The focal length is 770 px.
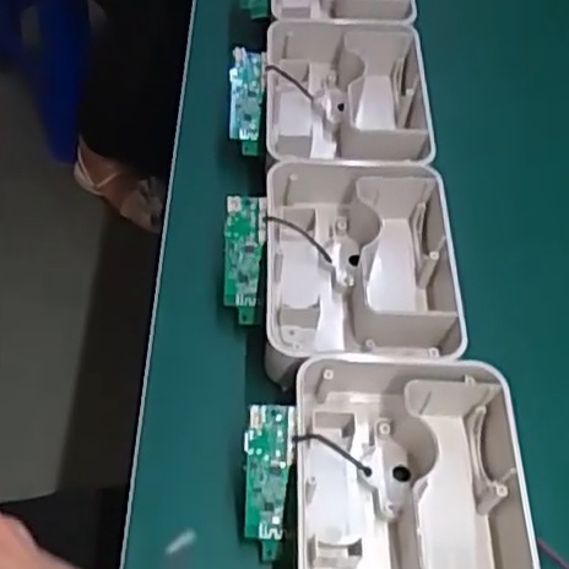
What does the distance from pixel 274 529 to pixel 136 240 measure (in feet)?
3.564

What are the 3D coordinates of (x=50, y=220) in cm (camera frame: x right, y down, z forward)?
(-46.0, -12.7, 148.2)

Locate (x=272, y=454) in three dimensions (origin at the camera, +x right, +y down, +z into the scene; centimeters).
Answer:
(-0.6, 7.9, 36.4)

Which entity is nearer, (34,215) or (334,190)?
(334,190)

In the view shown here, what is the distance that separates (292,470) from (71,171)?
1.149m

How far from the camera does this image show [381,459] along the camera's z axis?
1.291 ft

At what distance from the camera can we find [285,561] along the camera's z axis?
0.362 m

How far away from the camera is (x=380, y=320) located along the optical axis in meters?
0.409

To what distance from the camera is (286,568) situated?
0.361 meters

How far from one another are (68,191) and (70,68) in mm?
258

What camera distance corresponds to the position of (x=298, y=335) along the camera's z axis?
430 millimetres

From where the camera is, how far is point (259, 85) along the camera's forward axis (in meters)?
0.499

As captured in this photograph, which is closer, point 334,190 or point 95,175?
point 334,190

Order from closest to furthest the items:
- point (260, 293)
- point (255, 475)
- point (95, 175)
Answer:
point (255, 475) → point (260, 293) → point (95, 175)

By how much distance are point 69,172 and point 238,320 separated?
3.558ft

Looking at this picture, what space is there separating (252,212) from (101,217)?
103.5 cm

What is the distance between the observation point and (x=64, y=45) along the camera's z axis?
146.7cm

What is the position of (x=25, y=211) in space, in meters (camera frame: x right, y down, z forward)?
(-0.522, -0.147, 1.508)

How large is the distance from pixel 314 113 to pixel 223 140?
0.251 feet

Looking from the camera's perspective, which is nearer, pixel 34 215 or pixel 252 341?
pixel 252 341

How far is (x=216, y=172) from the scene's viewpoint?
0.485 m

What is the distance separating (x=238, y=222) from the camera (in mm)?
432

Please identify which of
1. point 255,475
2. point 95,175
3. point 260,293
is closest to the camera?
point 255,475
